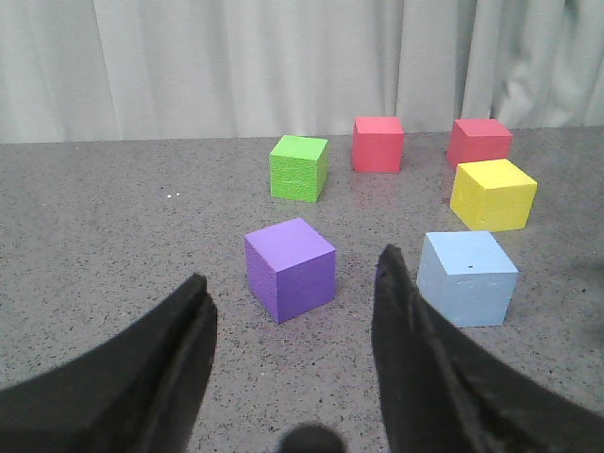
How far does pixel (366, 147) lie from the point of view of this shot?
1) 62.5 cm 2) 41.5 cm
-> 1
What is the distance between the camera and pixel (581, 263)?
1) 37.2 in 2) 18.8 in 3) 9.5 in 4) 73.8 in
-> 2
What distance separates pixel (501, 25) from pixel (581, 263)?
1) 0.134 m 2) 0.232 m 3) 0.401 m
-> 3
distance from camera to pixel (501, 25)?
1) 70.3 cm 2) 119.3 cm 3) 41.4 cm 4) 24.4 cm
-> 1
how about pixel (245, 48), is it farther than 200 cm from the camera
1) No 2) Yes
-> 1
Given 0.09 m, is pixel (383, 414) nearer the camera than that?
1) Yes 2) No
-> 2
